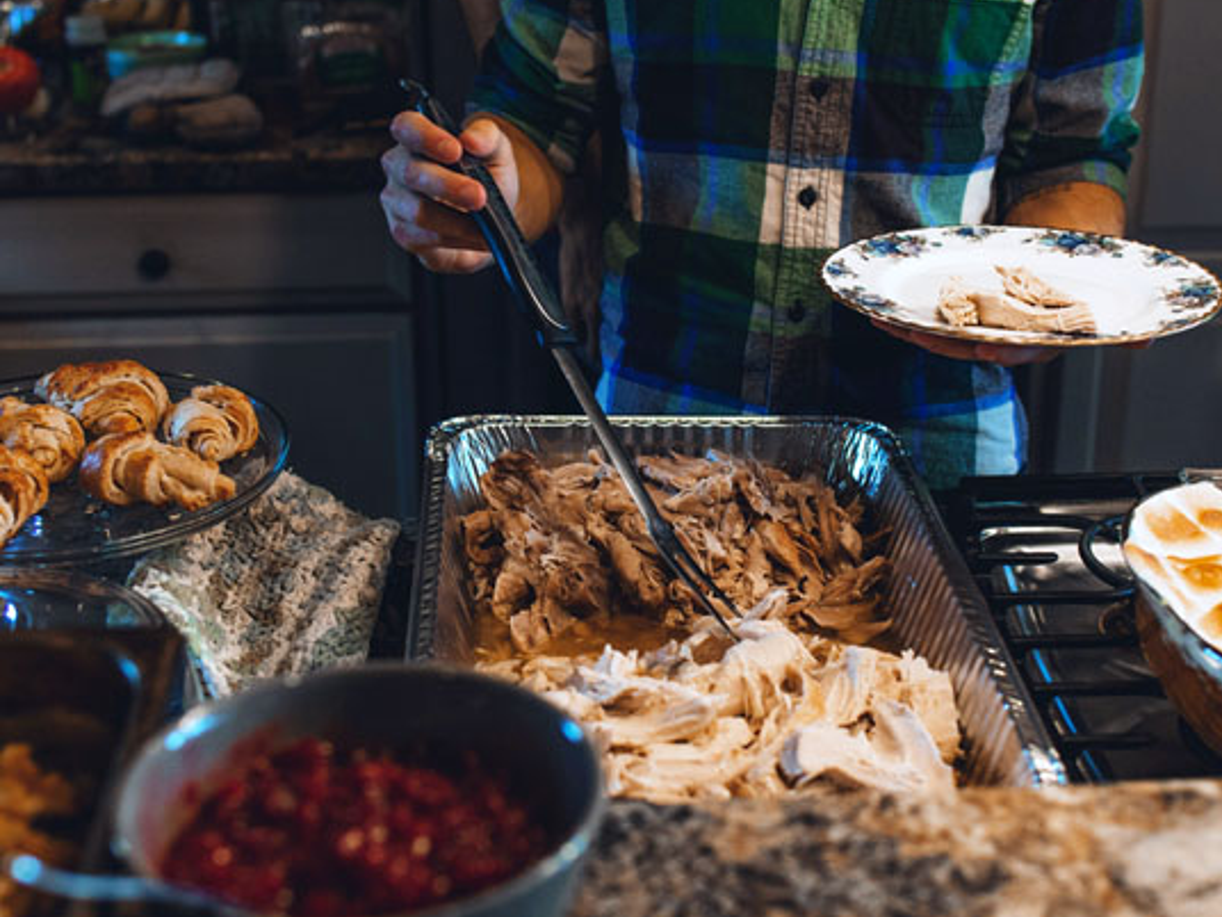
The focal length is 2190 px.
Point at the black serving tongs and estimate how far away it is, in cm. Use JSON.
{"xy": [566, 352], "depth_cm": 128.4}
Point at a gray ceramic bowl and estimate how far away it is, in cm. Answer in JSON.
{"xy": [379, 717], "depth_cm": 90.0}
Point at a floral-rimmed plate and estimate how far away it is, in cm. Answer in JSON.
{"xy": [1049, 256], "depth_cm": 145.8}
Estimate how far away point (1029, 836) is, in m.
0.919
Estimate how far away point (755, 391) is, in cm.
161.3
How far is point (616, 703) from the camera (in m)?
1.168
